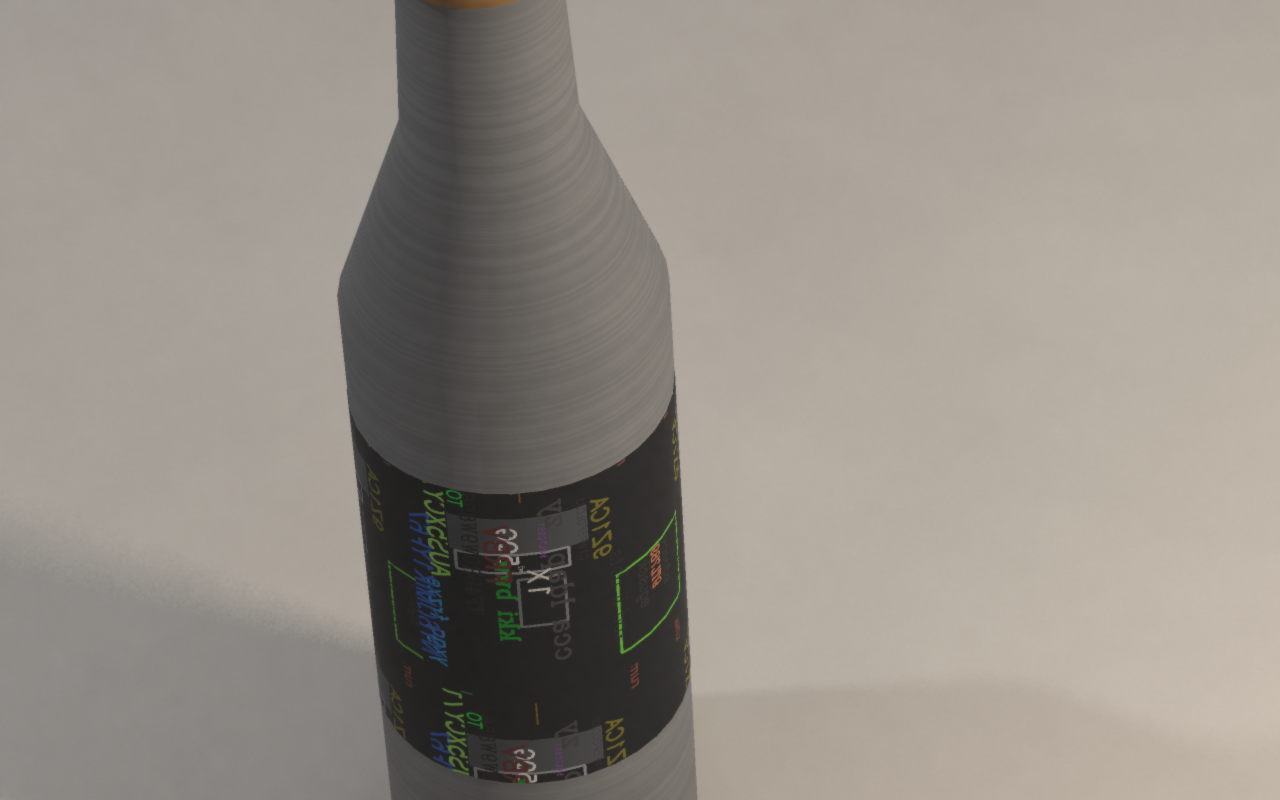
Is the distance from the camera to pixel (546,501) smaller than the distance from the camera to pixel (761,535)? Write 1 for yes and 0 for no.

1

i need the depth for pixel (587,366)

about 98.9 cm

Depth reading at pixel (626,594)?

about 103.0 cm

